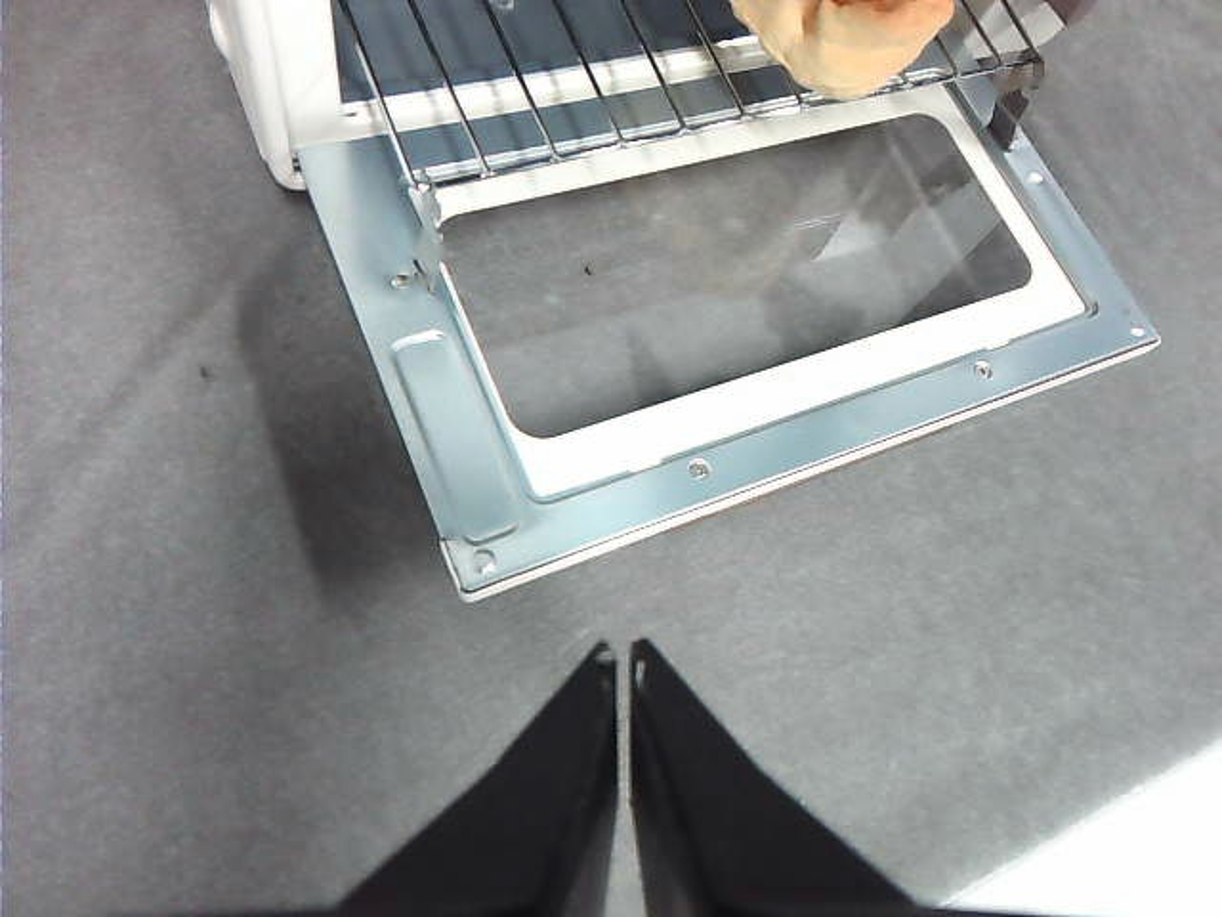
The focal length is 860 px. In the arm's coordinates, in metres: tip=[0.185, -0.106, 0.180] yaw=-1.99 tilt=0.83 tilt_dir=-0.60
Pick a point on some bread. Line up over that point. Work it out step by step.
Bread: at (839, 39)
Spot straight below the gripper: (528, 764)
Gap right in the image ≈ 0.080 m
Gap up in the image ≈ 0.211 m
Image right, in the arm's axes = (cos(yaw), sin(yaw)) = (cos(-1.99), sin(-1.99)) = (-0.407, -0.913)
Image up, in the arm's axes = (-sin(yaw), cos(yaw)) = (0.913, -0.407)
Move = gap right * image right + gap up * image up = 0.080 * (-0.407, -0.913) + 0.211 * (0.913, -0.407) = (0.160, -0.159) m
Target = tip + move = (0.185, -0.106) + (0.160, -0.159) = (0.345, -0.265) m
Length of the move = sqrt(0.160^2 + (-0.159)^2) = 0.226 m
Already lined up (within 0.02 m)? 0.226 >= 0.02, so no
